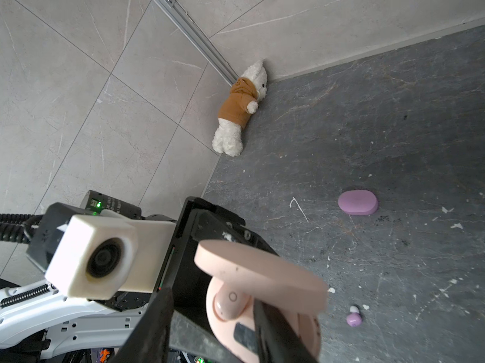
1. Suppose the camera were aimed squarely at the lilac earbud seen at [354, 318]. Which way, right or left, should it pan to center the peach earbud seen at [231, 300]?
Left
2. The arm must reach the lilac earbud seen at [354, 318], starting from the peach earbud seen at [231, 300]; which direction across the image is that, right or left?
Right
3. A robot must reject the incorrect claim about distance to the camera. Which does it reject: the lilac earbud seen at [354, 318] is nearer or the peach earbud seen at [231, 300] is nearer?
The lilac earbud is nearer
